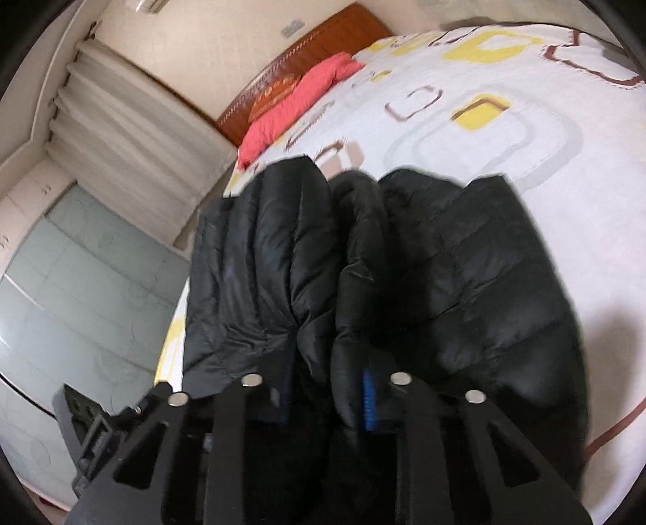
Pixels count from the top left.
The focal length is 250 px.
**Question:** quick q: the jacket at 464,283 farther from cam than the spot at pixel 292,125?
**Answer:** no

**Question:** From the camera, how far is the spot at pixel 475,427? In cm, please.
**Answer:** Around 5.1 centimetres.

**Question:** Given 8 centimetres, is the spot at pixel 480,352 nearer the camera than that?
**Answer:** no

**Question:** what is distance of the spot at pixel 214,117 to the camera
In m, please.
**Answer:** Around 1.426 metres.

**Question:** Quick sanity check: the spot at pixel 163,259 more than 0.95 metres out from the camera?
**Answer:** yes

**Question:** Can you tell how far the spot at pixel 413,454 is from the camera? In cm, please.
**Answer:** Looks like 4.5 centimetres.

